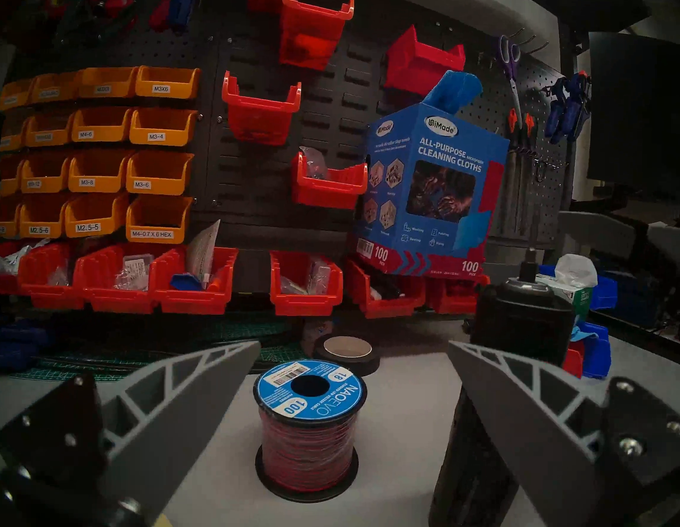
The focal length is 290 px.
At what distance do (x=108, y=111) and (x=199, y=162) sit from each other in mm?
177

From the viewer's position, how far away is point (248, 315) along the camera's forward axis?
621 millimetres

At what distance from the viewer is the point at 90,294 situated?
33.5cm

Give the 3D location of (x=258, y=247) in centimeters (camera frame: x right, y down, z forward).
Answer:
(-15.9, -3.2, 56.2)

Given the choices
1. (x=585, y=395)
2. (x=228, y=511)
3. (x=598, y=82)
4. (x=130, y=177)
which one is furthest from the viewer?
(x=598, y=82)

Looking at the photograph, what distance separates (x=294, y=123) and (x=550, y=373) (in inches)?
22.45

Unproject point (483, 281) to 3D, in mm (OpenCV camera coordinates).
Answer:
(263, 32, 507)

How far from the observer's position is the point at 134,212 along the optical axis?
0.439 metres

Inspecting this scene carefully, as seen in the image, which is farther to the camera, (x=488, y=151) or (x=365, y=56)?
(x=365, y=56)

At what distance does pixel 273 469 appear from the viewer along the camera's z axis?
0.747ft

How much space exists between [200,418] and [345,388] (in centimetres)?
19.3

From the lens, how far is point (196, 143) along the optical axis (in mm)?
498

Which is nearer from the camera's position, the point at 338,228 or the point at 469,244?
the point at 469,244

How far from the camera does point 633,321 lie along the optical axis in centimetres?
72.5

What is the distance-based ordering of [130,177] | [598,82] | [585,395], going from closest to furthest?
[585,395]
[130,177]
[598,82]

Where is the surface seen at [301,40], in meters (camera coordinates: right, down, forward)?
(-0.061, -0.343, 0.407)

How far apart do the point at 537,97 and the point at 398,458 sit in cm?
89.4

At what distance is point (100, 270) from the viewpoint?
370 mm

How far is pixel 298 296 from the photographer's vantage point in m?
0.412

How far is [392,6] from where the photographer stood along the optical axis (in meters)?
0.536

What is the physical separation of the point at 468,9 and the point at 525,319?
3.119 ft

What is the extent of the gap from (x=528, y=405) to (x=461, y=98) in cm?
46.5

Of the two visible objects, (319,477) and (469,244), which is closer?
(319,477)
